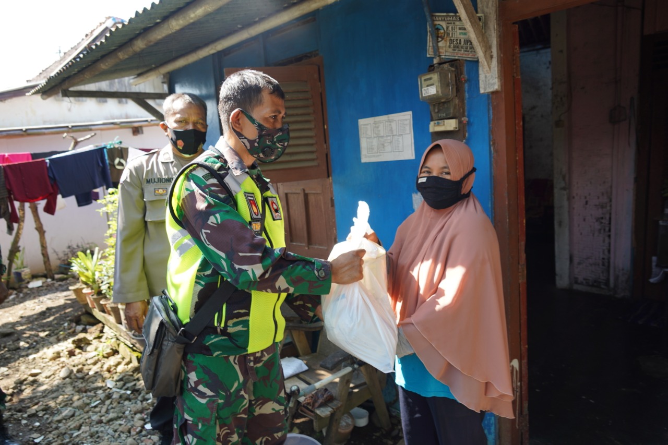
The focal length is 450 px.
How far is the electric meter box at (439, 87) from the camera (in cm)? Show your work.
Edge pixels: (418, 85), (455, 85)
True size ≈ 21.0 cm
Size in the image = 455 - 418 = 37 px
Distance from the camera = focal length × true size / size in the image = 450 × 21.0 / 37 = 255.4 cm
